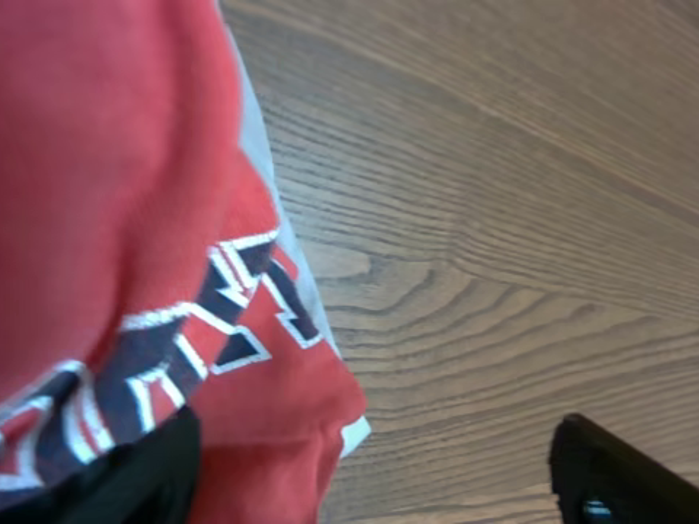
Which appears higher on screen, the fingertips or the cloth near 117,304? The cloth near 117,304.
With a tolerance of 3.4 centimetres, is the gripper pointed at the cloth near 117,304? no
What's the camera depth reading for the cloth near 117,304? Roughly 14.4 centimetres.
